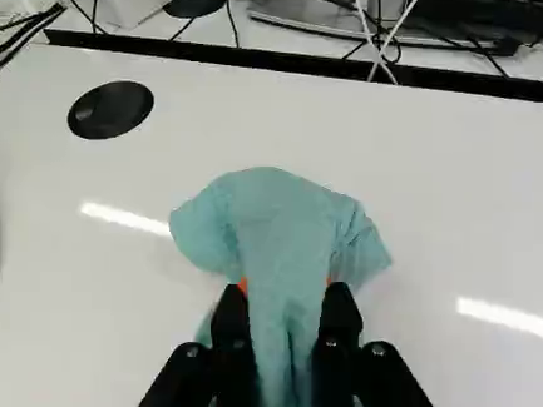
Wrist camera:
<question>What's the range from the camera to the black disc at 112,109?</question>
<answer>31.7 centimetres</answer>
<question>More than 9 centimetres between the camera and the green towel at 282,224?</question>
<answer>yes</answer>
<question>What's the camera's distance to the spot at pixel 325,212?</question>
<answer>15.9 centimetres</answer>
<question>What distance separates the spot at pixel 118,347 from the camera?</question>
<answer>18.8 centimetres</answer>
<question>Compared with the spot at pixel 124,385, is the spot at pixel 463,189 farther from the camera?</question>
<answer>yes</answer>
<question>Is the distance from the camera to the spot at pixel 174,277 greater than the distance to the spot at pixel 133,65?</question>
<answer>no</answer>
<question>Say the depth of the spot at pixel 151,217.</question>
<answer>24.2 centimetres</answer>
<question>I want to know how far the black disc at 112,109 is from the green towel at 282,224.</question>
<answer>25.9 centimetres</answer>
